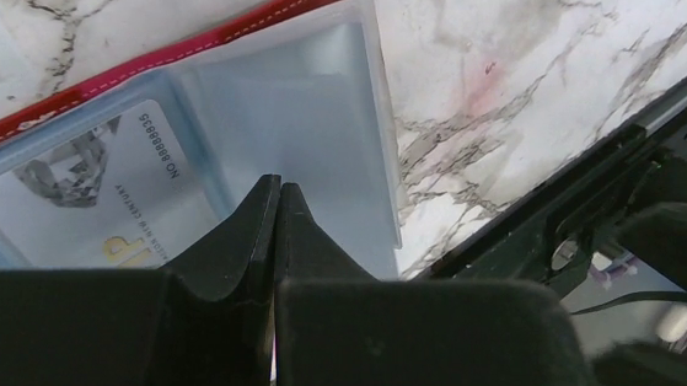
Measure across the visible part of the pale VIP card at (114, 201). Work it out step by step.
Physical span ≈ 5.4 cm
Opposite edges: (18, 252), (188, 163)
Span in pixels = sqrt((188 - 18)^2 + (252 - 163)^2) = 192 px
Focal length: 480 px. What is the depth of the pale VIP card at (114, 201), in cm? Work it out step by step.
Distance from the camera = focal length * physical span / span in pixels = 480 * 5.4 / 192 = 13.5 cm
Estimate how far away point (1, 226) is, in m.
0.132
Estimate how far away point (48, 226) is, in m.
0.139
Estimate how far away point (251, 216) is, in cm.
10.8
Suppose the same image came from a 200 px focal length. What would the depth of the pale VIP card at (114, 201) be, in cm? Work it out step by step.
Distance from the camera = focal length * physical span / span in pixels = 200 * 5.4 / 192 = 5.6 cm
